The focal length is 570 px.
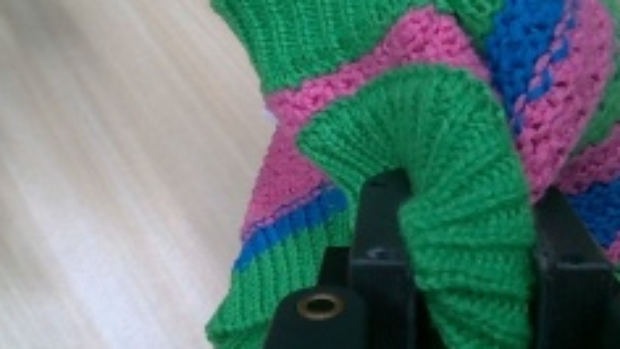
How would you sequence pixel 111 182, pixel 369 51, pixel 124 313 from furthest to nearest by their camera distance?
pixel 111 182 > pixel 124 313 > pixel 369 51

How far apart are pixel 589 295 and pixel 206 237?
177 mm

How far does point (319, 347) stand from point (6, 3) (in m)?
0.295

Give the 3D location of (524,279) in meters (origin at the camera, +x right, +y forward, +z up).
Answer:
(0.030, 0.076, -0.015)

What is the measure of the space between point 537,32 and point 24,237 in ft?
0.737

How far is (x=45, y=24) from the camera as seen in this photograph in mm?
289

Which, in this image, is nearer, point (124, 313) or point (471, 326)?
point (471, 326)

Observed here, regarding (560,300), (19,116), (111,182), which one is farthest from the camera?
(19,116)

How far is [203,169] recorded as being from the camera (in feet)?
0.793

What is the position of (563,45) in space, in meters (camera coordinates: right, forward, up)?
(0.038, 0.082, 0.020)

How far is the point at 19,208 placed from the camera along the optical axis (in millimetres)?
252

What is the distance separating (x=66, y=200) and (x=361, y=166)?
0.184 m

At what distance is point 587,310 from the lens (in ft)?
0.230

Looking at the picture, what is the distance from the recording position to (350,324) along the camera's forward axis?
0.219 feet

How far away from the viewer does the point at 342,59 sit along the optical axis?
10.2 cm

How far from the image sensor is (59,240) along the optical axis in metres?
0.243

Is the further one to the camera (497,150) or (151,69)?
(151,69)

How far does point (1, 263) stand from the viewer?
0.244m

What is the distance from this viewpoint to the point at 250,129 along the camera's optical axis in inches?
9.61

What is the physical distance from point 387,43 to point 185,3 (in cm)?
20.3

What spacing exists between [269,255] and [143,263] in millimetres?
115

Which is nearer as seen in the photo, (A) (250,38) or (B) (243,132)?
(A) (250,38)

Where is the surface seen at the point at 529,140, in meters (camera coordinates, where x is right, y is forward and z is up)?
(0.033, 0.083, 0.005)
